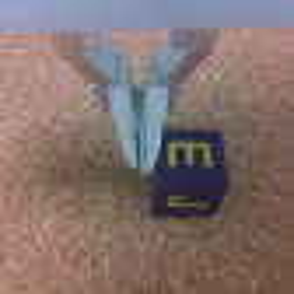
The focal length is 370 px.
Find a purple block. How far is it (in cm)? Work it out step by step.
Pixel: (187, 180)
Opposite edges: (155, 173), (225, 173)
Size in pixels = 225 − 155 = 70 px
Physical size ≈ 3.3 cm
Distance from the camera = focal length × physical size / size in pixels = 370 × 3.3 / 70 = 17.4 cm
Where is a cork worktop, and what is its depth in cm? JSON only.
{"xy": [61, 229], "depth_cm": 19.8}
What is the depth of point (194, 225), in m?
0.200
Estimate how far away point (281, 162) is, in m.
0.222
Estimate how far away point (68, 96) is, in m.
0.249
